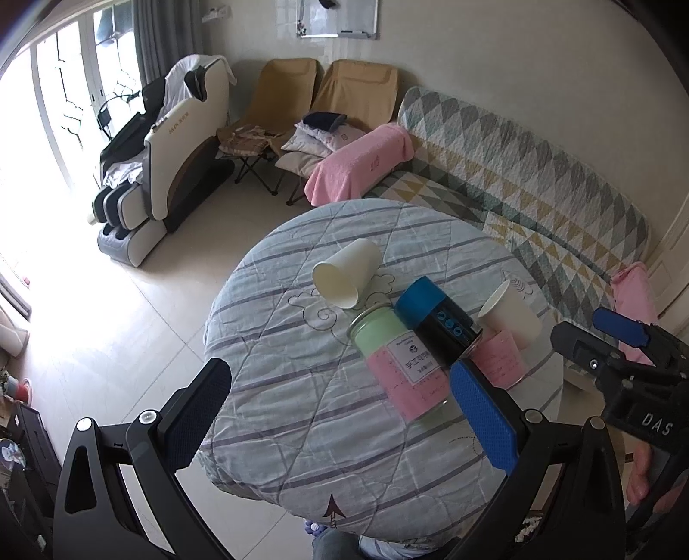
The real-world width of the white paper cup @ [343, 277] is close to 2.4 in.
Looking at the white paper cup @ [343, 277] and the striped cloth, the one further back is the white paper cup.
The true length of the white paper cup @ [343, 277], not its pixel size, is 4.0 in.
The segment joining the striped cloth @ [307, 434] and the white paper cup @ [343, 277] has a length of 7.5 in.
